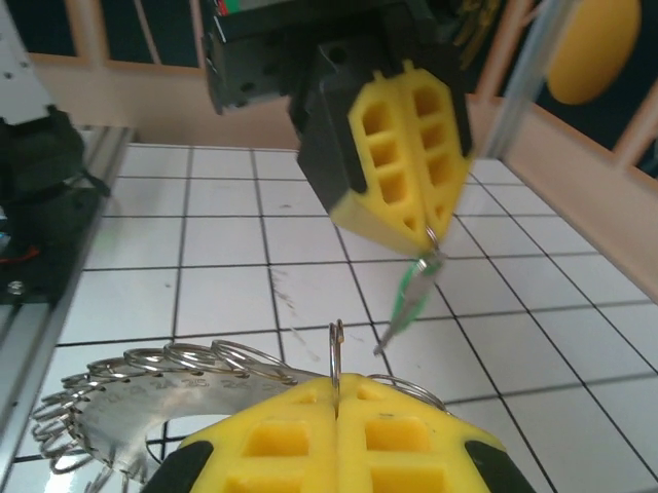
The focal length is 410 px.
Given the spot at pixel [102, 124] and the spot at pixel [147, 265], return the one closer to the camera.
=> the spot at pixel [147, 265]
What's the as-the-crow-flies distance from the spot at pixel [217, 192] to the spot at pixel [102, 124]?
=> 28.4 cm
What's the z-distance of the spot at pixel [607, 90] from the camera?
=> 64.3 cm
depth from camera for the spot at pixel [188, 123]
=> 71.7 cm
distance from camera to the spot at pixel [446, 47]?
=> 13.5 cm
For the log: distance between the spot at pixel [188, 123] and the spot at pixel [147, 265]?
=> 36.2 cm
